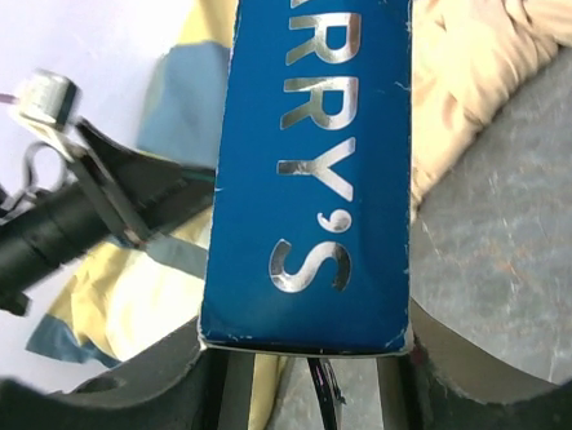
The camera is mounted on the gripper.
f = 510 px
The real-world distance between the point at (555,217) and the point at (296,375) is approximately 388 mm.
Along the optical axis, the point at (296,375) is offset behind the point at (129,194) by 258 mm.
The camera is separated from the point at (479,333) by 399 mm.
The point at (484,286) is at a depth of 407 mm.
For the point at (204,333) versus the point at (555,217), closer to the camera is the point at (204,333).
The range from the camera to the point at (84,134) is 370 mm.
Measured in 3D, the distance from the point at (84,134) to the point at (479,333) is 339 mm.
